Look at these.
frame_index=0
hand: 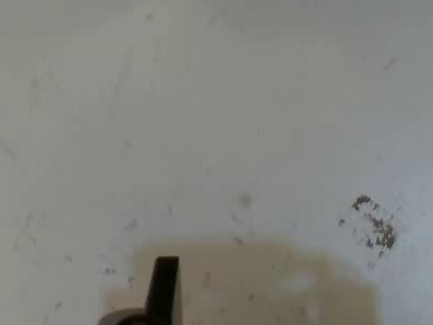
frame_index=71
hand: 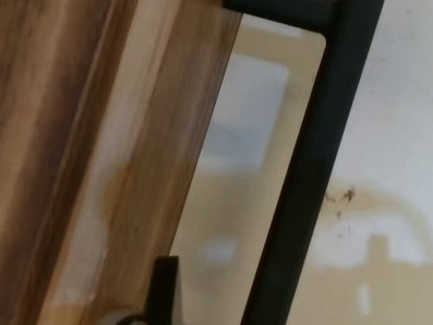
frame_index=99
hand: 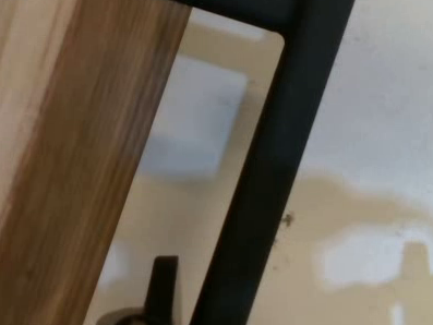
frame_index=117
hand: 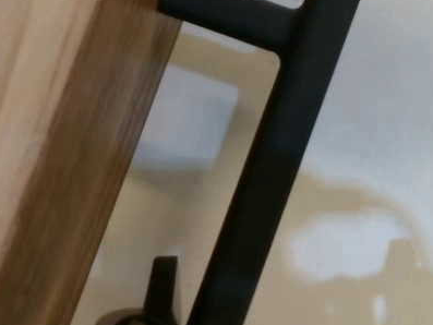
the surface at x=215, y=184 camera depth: 10 inches.
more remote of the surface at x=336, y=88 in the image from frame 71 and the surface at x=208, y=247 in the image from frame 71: The surface at x=208, y=247 in the image from frame 71.
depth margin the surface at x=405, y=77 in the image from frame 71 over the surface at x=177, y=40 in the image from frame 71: 4 inches.
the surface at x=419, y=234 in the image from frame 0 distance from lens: 16 inches.
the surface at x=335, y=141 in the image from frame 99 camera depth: 10 inches.
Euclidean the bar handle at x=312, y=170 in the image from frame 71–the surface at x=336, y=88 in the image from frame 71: 1 inch.
